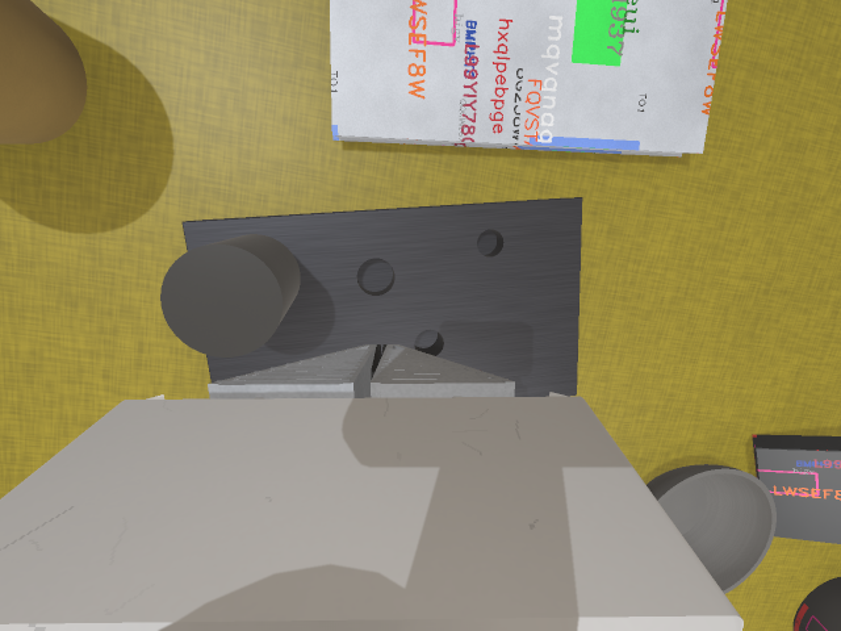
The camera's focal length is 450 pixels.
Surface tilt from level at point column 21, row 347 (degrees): 0 degrees
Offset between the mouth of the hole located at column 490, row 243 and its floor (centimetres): 1.1 cm
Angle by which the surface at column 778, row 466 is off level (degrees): 37 degrees
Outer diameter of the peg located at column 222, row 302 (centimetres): 4.0 cm
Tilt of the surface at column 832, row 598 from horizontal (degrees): 73 degrees
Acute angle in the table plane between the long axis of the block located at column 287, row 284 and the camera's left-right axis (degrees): 3 degrees
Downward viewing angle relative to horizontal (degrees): 74 degrees
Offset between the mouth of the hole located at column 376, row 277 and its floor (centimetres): 1.1 cm
